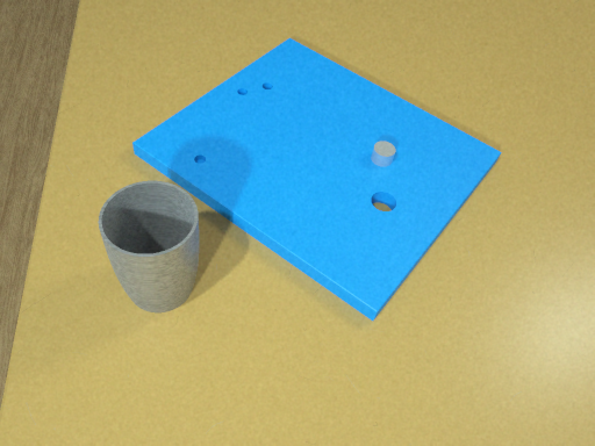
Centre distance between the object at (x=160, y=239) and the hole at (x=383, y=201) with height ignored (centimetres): 14.7
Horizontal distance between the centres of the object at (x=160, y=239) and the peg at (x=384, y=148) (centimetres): 16.9
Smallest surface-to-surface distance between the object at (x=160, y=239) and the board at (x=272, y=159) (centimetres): 4.0
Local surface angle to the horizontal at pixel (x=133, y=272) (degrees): 89
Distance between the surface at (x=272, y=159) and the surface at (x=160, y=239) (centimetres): 9.7
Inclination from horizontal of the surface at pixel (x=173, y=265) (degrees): 89
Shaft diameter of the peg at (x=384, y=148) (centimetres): 1.5
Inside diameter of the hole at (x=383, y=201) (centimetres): 1.7
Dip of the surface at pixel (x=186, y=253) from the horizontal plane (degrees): 89
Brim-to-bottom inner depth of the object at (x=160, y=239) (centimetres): 5.9
